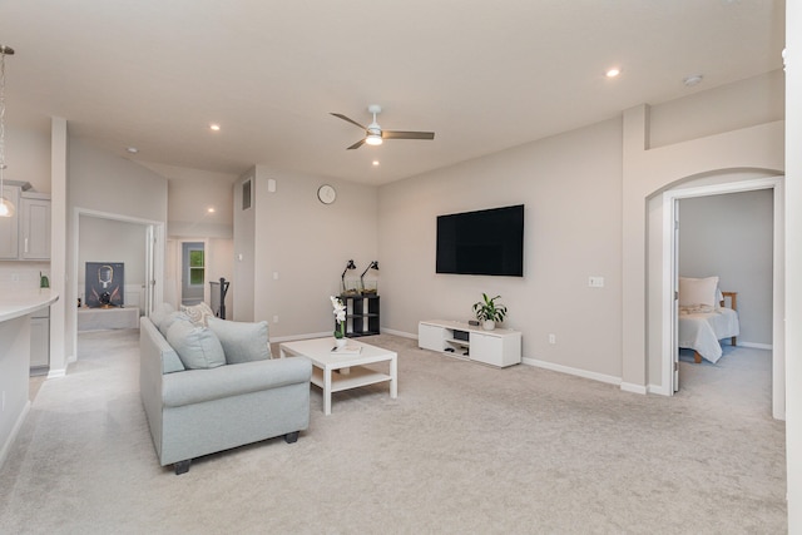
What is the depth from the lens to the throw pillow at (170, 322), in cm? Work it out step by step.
Opposite edges: (160, 330), (185, 313)
Real size across the view ~ 24.5 cm
Size in the image = sqrt((185 - 160)**2 + (330 - 313)**2) = 30 px
Focal length ~ 390 px
Depth = focal length * real size / size in the image = 390 * 24.5 / 30 = 318.5 cm
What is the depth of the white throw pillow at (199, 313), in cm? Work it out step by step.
Opposite edges: (181, 311), (212, 311)
Real size across the view ~ 33.2 cm
Size in the image = 212 - 181 = 31 px
Depth = focal length * real size / size in the image = 390 * 33.2 / 31 = 417.7 cm
